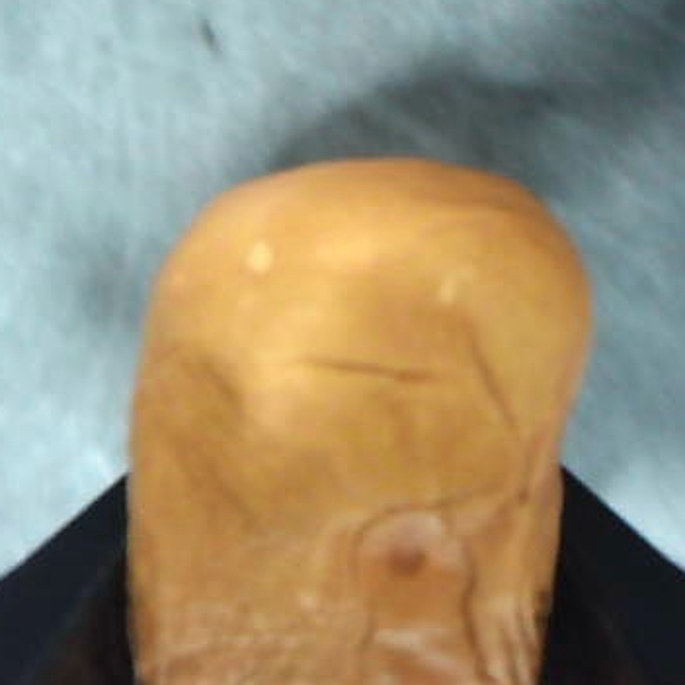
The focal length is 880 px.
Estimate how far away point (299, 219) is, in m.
0.086
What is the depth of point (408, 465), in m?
0.077
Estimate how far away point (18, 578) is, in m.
0.084
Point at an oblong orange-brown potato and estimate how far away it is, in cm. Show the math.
Pixel: (365, 342)
Opposite edges: (131, 440), (561, 440)
Apparent size = 561 − 131 = 430 px
Actual size ≈ 4.2 cm
Distance = focal length × actual size ÷ apparent size = 880 × 4.2 ÷ 430 = 8.6 cm
